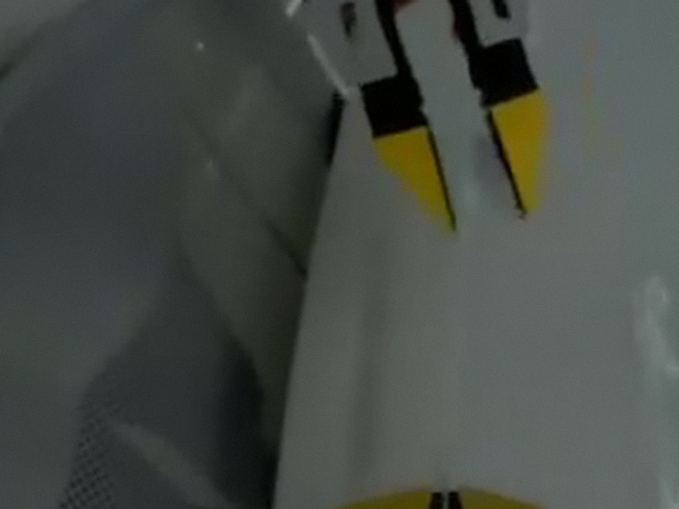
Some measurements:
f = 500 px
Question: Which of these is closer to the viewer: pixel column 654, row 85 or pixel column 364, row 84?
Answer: pixel column 364, row 84

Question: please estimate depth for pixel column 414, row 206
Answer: 0.291 m

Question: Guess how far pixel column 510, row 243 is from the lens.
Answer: 0.264 m

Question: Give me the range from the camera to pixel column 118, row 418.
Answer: 0.184 m

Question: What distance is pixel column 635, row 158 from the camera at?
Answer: 0.286 m

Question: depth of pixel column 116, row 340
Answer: 0.201 m

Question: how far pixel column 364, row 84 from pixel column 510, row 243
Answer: 0.131 m

